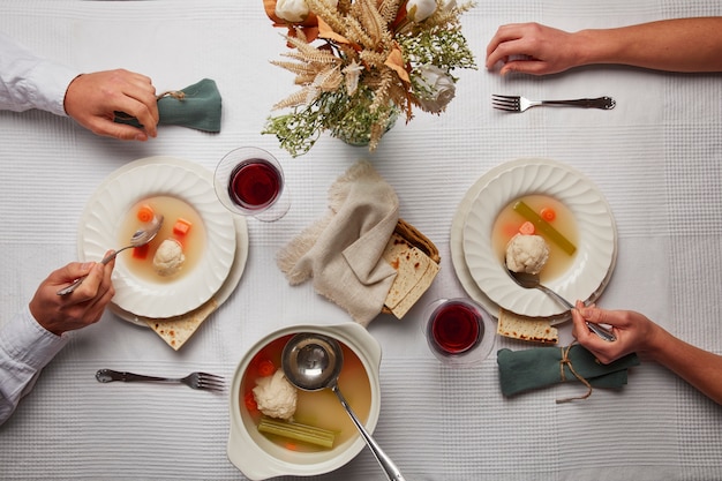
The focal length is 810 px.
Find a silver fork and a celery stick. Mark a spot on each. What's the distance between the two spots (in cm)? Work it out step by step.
Silver fork: pixel (188, 380), depth ~ 118.2 cm
Celery stick: pixel (298, 431), depth ~ 115.4 cm
Offset in the image plane ~ 17.5 cm
Depth offset = 118.2 - 115.4 = 2.8 cm
Total distance = sqrt(offset in the image plane**2 + depth offset**2) = sqrt(17.5**2 + 2.8**2) = 17.7 cm
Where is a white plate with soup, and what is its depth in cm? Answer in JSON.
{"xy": [174, 205], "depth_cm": 119.2}
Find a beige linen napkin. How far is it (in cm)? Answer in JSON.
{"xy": [348, 245], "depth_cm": 119.3}
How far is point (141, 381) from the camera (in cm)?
119.2
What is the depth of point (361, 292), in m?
1.173
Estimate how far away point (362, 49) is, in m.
0.948
